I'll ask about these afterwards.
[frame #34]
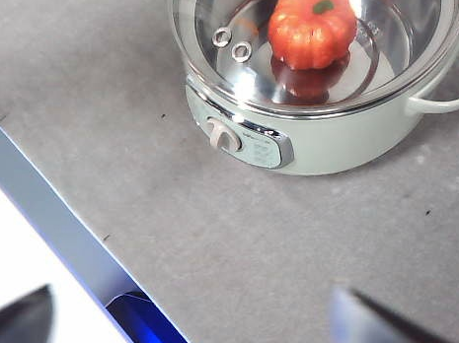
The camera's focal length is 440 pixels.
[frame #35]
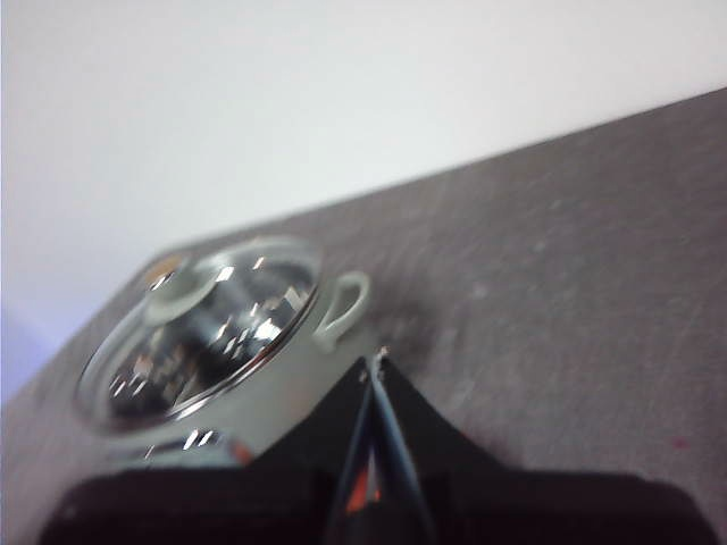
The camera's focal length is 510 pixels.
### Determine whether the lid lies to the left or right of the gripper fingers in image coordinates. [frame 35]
Left

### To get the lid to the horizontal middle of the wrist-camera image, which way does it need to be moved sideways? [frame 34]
Left

